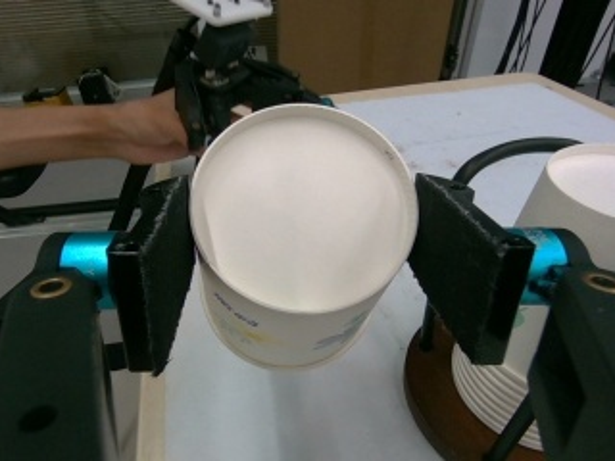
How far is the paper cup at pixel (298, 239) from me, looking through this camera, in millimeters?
105 millimeters
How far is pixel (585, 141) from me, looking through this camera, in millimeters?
465 millimeters
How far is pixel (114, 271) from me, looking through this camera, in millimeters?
71 millimeters
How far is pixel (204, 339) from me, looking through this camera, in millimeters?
262 millimeters
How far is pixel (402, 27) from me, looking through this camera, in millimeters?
1893 millimeters
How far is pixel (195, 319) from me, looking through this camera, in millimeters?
274 millimeters
